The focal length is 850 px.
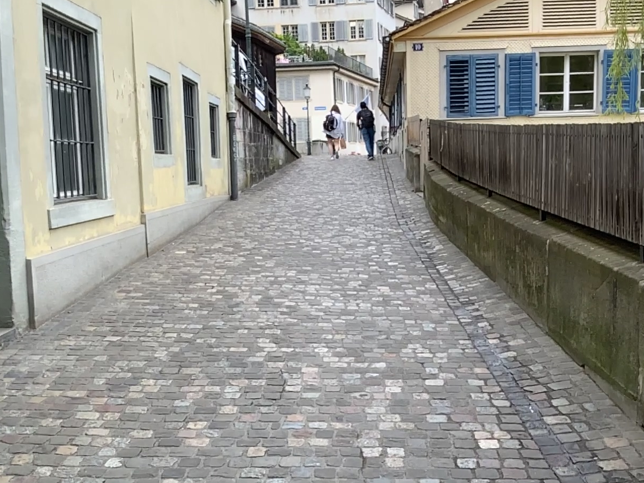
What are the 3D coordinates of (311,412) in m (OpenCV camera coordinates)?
(-0.05, 0.82, 4.08)

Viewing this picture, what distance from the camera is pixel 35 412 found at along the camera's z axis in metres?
4.05

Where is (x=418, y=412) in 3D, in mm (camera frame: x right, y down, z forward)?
(467, 820, 4065)

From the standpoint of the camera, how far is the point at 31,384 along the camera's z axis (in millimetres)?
4462

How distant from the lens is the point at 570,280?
4.82 metres

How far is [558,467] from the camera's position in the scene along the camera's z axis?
133 inches

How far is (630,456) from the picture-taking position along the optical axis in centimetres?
343

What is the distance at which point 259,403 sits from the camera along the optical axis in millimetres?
4195

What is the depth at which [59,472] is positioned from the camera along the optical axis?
133 inches

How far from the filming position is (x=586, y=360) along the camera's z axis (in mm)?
4488

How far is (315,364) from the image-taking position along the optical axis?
15.9 ft
